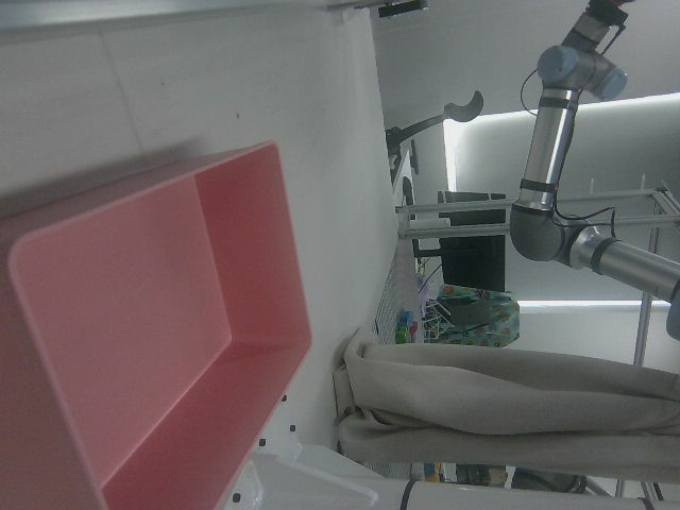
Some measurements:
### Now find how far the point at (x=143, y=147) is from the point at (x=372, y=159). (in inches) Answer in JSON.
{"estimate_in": 39.4}

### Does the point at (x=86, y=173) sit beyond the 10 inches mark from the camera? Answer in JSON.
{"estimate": true}

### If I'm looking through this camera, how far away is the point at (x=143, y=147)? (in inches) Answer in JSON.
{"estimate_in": 18.1}

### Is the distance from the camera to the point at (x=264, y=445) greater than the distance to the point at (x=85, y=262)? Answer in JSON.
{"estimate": true}

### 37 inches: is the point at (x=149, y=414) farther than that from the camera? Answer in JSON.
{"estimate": false}

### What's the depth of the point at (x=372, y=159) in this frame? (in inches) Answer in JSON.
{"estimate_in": 55.4}

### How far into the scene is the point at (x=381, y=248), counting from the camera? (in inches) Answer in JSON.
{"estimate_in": 58.6}

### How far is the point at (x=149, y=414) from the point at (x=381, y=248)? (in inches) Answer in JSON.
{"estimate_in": 43.0}

